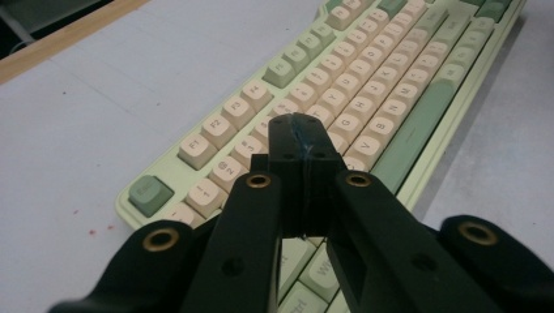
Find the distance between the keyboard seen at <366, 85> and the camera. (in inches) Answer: 7.8
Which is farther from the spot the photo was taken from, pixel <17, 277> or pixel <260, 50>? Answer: pixel <260, 50>
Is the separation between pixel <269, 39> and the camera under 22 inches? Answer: yep
